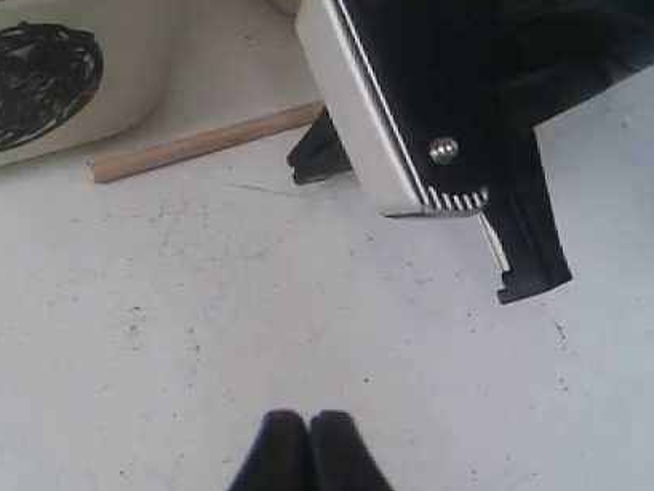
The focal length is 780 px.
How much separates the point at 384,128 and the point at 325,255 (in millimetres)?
149

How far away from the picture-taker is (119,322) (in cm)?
29.6

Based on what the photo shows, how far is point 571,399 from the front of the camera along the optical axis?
332 mm

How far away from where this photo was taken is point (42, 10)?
0.249 metres

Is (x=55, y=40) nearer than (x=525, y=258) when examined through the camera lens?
No

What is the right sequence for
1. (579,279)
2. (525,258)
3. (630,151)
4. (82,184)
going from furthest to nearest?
(630,151)
(579,279)
(82,184)
(525,258)

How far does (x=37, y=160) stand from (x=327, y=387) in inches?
6.02

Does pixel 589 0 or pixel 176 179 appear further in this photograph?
pixel 176 179

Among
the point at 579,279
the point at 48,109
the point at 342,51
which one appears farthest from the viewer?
the point at 579,279

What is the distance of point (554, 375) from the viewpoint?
0.337m

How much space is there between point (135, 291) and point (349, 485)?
8.96 inches

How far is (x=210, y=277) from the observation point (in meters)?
0.318

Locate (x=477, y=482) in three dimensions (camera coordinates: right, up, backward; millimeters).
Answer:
(57, -89, -299)

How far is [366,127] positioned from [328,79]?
0.018 meters

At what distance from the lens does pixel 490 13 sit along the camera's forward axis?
21.1 centimetres

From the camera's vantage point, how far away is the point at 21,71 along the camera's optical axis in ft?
0.876

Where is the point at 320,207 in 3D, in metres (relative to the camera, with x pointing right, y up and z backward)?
(-0.003, 0.017, -0.354)

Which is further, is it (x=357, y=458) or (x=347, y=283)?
(x=347, y=283)

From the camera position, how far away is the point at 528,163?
22.1cm

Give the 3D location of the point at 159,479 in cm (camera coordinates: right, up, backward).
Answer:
(-5.8, -8.0, -26.8)

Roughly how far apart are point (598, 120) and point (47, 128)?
0.294 meters

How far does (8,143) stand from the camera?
0.297 meters

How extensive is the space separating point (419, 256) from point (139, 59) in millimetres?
147
